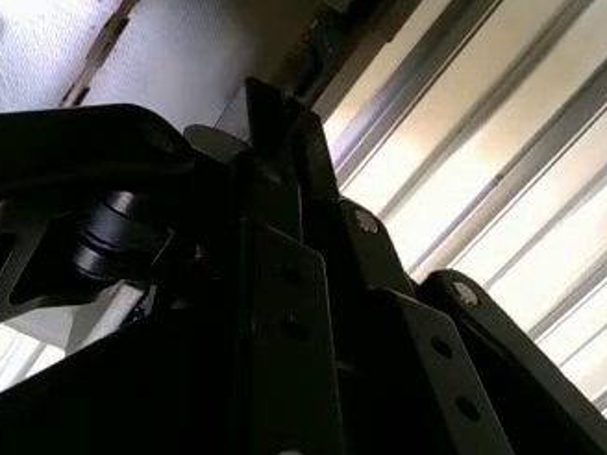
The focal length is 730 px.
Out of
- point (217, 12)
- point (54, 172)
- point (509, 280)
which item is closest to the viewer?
point (54, 172)

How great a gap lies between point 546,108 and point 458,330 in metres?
0.084

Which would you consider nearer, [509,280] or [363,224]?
[363,224]

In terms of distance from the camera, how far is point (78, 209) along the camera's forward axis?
4.00 inches

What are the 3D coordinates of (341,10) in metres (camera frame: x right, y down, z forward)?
(0.007, -0.039, 0.130)

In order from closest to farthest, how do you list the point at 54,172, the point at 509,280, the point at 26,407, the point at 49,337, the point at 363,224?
the point at 26,407 → the point at 54,172 → the point at 363,224 → the point at 49,337 → the point at 509,280

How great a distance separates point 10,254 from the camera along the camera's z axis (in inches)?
3.72

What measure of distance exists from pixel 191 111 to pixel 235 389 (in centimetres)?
10.1

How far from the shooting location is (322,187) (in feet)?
0.424

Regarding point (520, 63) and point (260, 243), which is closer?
point (260, 243)

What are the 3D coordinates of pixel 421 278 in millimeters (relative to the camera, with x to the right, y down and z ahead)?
(31, 13, 202)

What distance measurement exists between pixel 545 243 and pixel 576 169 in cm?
2.3

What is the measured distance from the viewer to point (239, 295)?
0.084 metres

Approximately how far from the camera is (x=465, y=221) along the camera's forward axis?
19.2cm

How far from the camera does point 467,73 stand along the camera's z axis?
16.8 cm

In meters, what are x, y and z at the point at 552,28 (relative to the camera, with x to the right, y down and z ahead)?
(0.055, -0.044, 0.164)

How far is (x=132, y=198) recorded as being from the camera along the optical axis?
0.104 metres

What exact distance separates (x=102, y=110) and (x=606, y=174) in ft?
0.435

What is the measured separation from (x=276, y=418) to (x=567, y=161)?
13.8cm

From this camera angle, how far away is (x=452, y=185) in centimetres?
18.6

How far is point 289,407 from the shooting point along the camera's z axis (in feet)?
0.235

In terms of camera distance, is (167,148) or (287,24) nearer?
(167,148)
